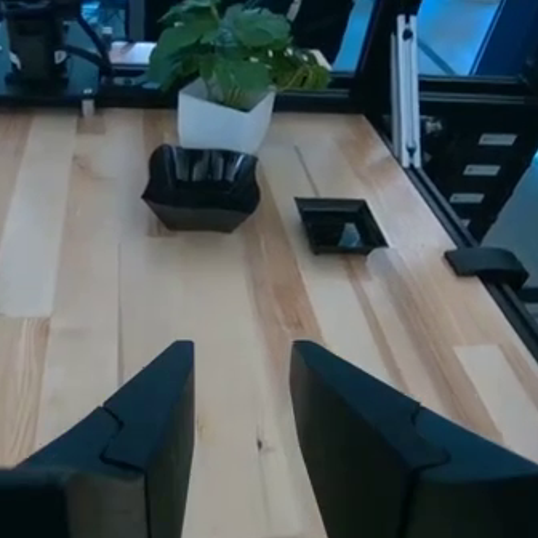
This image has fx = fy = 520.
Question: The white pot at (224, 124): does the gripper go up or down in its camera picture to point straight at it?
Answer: up

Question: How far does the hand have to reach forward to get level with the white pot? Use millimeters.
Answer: 363

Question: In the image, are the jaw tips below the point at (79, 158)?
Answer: yes

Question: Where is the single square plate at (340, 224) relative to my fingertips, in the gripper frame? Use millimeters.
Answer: right 105, down 49, forward 319

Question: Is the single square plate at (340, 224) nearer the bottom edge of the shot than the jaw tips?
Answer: no

